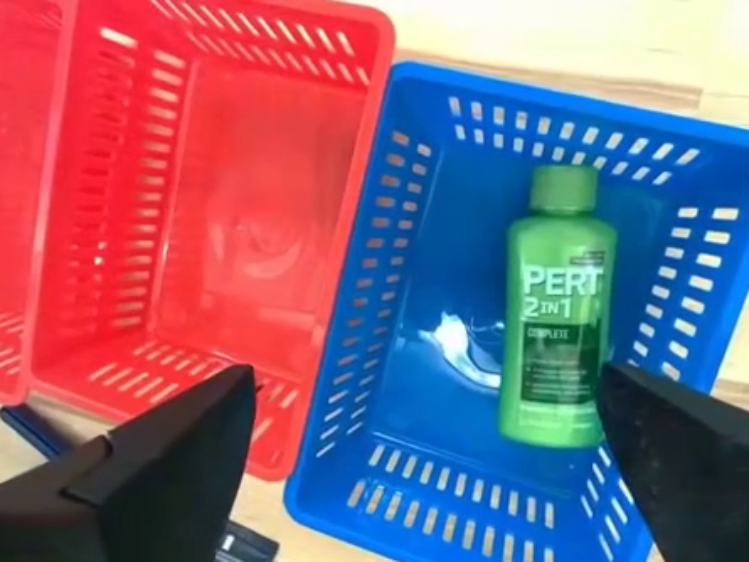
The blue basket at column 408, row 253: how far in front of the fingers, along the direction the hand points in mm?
116
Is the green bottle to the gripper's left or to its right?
right
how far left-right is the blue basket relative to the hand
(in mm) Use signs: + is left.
3
